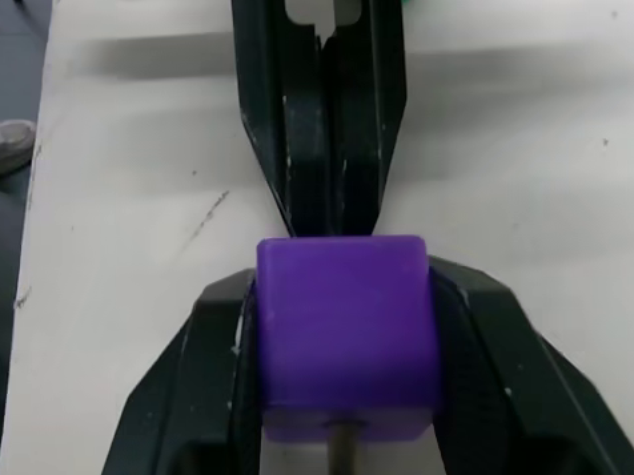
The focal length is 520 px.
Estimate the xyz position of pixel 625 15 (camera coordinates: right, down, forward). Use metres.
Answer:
(0.092, -0.066, 0.160)

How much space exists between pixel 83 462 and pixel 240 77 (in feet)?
0.262

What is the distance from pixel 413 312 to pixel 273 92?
0.051m

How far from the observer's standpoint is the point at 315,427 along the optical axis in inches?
3.26

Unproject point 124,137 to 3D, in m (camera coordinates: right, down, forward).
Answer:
(-0.049, -0.025, 0.130)

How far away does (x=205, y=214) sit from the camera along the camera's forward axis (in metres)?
0.120

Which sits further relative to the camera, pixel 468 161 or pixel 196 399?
pixel 468 161

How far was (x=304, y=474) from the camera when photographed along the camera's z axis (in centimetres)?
9.1

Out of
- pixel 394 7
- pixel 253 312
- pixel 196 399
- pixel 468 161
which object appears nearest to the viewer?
pixel 196 399

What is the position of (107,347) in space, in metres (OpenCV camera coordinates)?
(-0.043, 0.023, 0.104)

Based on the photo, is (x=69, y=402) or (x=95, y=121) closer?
(x=69, y=402)

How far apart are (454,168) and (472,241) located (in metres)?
0.020

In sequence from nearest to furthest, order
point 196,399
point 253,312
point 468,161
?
point 196,399, point 253,312, point 468,161

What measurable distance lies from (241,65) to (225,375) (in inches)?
2.60

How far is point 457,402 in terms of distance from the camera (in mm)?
74

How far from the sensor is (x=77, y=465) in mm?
93

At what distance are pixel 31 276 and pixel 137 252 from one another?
23 millimetres

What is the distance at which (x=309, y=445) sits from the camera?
0.094 metres

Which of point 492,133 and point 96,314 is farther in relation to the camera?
point 492,133

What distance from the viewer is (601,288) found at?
0.382ft

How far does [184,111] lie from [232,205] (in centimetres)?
3.3

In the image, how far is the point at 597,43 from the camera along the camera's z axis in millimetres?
153

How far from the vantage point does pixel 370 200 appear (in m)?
0.104
